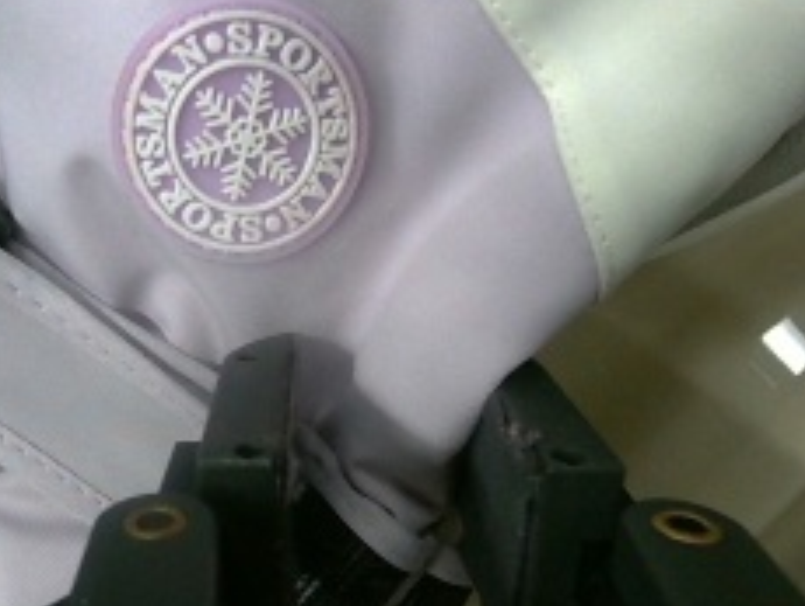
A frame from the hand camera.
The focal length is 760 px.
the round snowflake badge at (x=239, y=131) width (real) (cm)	3
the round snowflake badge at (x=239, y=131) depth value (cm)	9
